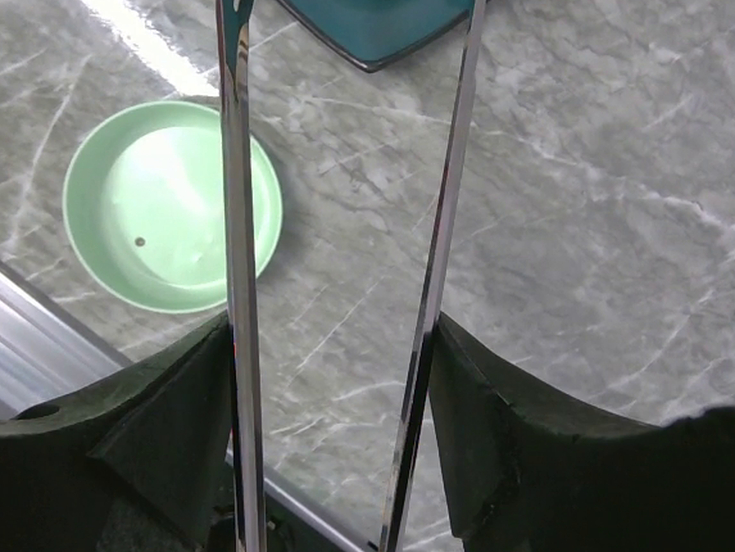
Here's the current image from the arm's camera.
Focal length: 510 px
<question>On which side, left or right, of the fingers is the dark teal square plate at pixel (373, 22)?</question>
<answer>The dark teal square plate? right.</answer>
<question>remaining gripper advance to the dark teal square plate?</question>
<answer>About 15.7 centimetres, forward only.</answer>
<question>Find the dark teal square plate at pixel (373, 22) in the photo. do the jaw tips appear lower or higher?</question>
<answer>The jaw tips are lower in the photo.</answer>
